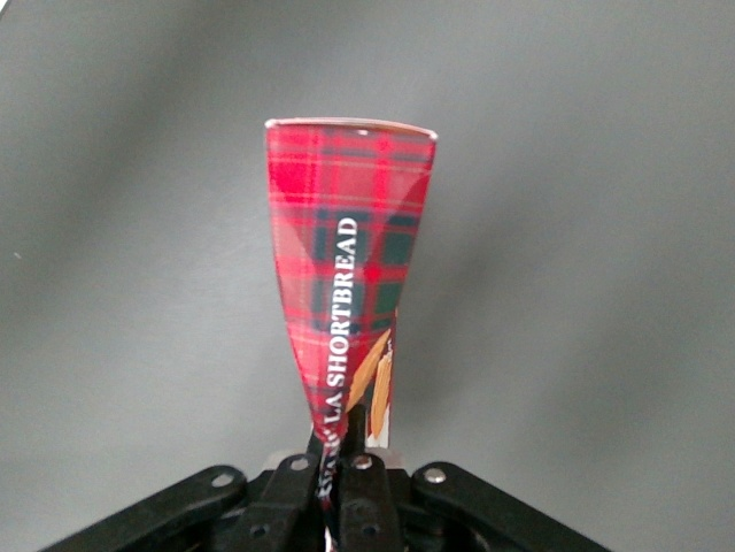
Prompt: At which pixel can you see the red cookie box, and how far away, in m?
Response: <348, 276>, 0.107 m

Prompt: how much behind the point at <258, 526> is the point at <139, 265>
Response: roughly 0.259 m

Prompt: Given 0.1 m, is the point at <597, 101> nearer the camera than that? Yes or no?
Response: no

